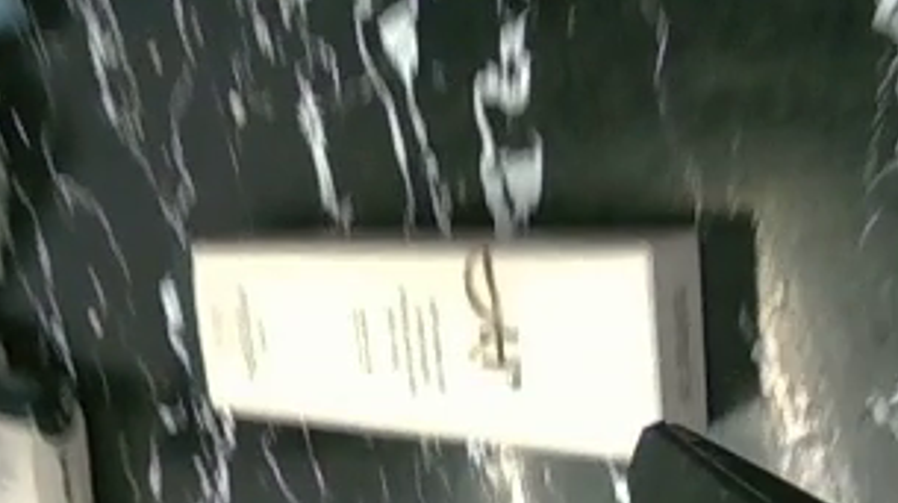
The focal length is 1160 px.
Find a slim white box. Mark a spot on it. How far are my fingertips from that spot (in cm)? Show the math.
Where the fingertips would meet: pixel (298, 442), depth ~ 14.9 cm
Slim white box: pixel (546, 345), depth ~ 31.0 cm
Ahead = object depth - fingertip depth = 31.0 - 14.9 = 16.1 cm
Right of the fingertips ~ 6.5 cm
Down from the fingertips ~ -0.5 cm
Straight-line distance = sqrt(ahead**2 + right**2 + down**2) = sqrt(16.1**2 + 6.5**2 + (-0.5)**2) = 17.4 cm
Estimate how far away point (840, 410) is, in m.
0.295
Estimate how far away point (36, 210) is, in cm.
52.5
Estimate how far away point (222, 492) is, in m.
0.474
